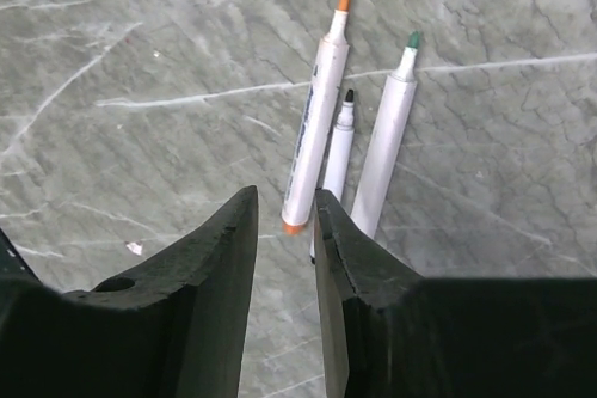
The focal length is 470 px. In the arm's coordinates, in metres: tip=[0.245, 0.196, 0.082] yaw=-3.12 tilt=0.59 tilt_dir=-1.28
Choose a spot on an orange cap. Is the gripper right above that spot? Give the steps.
Orange cap: pixel (343, 6)
Going straight down, the gripper lands at: (316, 138)
Offset right in the image ≈ 0.010 m
Offset up in the image ≈ 0.057 m
Image right, in the arm's axes = (cos(yaw), sin(yaw)) = (cos(-3.12), sin(-3.12)) = (-1.000, -0.022)
Image up, in the arm's axes = (-sin(yaw), cos(yaw)) = (0.022, -1.000)
Move = offset right × image right + offset up × image up = 0.010 × (-1.000, -0.022) + 0.057 × (0.022, -1.000) = (-0.009, -0.057) m
Target = tip + move = (0.245, 0.196) + (-0.009, -0.057) = (0.236, 0.139) m
Distance to move = √((-0.009)² + (-0.057)²) = 0.058 m
Lined up (within 0.02 m)? 0.058 ≥ 0.02, so no
